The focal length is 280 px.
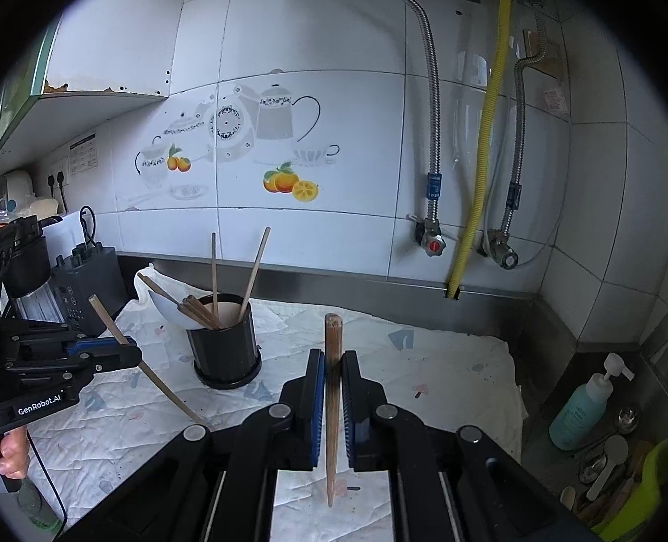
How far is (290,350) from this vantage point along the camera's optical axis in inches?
18.22

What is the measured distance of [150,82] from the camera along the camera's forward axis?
343 mm

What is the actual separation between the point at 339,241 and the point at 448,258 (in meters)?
0.201

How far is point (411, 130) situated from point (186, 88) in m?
0.441

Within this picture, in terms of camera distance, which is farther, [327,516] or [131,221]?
[131,221]

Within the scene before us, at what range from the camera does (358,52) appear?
1.144 feet

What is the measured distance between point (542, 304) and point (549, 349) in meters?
0.097

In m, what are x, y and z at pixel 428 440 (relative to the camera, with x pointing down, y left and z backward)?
(0.047, -0.027, -0.062)

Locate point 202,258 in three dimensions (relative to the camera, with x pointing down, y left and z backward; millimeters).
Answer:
(-30, 283, -541)

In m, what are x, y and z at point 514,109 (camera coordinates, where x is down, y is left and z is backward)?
(-0.287, -0.313, -0.338)

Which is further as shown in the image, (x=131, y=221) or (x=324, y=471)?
(x=131, y=221)

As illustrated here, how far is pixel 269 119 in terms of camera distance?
41.6 centimetres

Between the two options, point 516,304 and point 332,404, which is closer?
point 332,404

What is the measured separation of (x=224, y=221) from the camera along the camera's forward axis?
504 mm

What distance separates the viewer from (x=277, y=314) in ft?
1.712

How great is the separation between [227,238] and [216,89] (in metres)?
0.305

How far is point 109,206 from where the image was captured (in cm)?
52.9

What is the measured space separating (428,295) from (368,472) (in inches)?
12.46

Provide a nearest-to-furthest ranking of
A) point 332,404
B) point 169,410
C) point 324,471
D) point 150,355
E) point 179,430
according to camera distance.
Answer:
1. point 332,404
2. point 324,471
3. point 179,430
4. point 169,410
5. point 150,355

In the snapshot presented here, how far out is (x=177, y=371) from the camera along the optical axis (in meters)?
0.382

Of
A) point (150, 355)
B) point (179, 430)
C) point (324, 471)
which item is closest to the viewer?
point (324, 471)

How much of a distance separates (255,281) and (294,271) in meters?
0.082

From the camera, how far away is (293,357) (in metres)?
0.448
